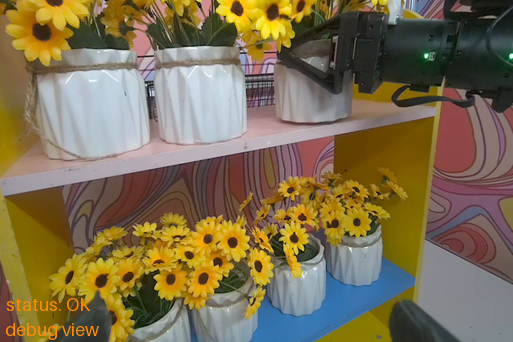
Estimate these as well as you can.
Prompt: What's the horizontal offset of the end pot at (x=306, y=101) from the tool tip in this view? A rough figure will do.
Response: Right by 0.06 meters

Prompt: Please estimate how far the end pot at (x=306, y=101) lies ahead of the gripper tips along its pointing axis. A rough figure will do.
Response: 0.24 meters

